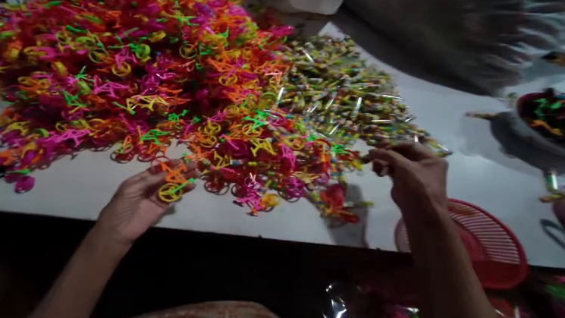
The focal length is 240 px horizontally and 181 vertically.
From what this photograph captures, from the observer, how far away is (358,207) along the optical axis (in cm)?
45.4

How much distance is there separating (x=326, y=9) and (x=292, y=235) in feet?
2.252

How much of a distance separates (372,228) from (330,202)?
8.1 cm

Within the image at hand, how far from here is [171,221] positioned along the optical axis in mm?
350

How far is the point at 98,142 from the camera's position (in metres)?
0.343

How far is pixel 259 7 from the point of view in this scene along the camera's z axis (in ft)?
2.111

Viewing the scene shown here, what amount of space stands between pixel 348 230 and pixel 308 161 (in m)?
0.144

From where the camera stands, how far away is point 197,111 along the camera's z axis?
1.328ft

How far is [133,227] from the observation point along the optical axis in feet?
0.840

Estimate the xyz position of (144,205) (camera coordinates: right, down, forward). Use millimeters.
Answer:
(-166, 78, 274)

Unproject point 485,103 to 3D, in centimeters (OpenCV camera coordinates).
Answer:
(45.6, -18.5, 70.6)

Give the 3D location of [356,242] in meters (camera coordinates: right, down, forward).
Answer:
(0.098, 0.158, 0.434)

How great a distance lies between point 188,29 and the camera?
33.5 centimetres

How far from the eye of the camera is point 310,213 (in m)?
0.431

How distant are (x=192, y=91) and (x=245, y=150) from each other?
17.7 cm

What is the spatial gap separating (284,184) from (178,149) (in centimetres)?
19.5

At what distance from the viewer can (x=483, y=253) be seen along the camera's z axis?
1.650 ft
